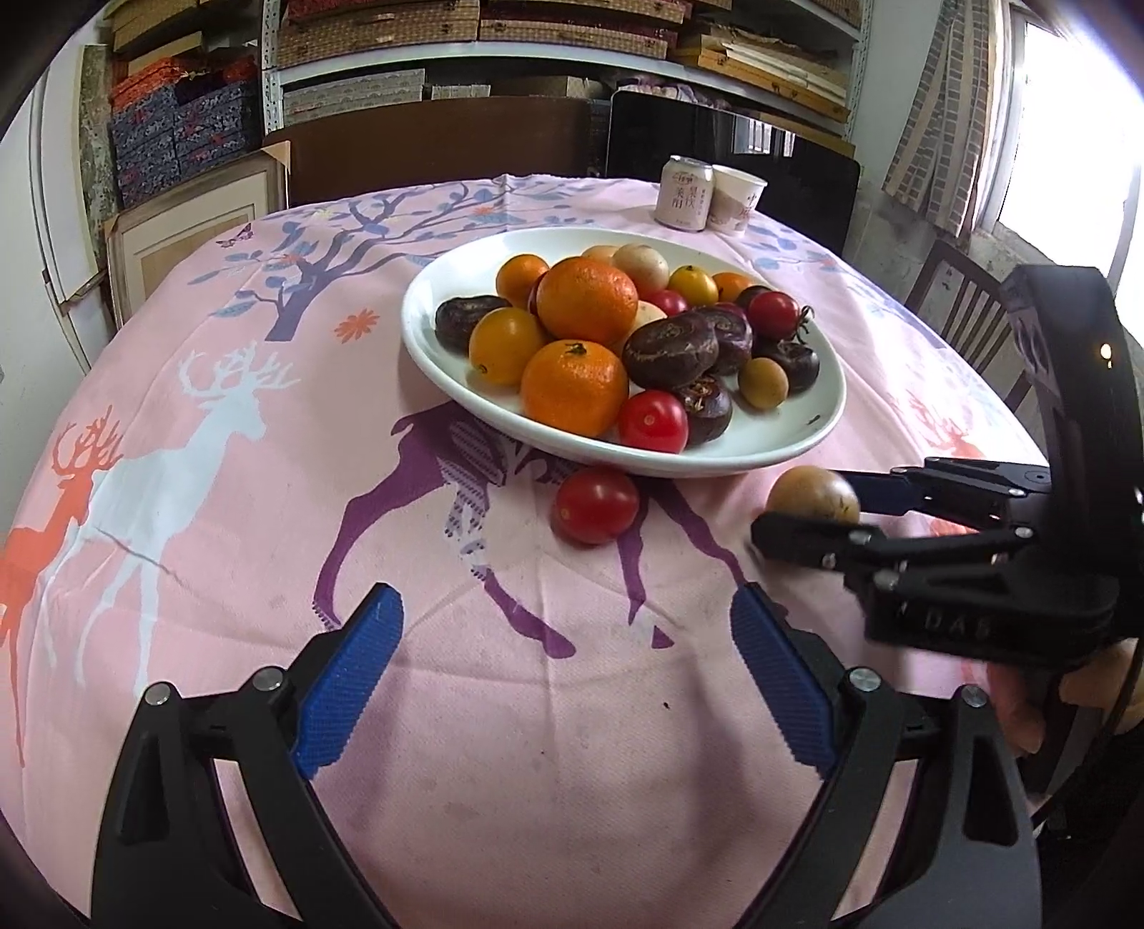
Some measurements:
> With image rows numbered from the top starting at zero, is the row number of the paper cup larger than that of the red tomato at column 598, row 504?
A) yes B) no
B
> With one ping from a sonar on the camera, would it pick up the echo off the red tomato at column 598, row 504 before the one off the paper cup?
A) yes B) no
A
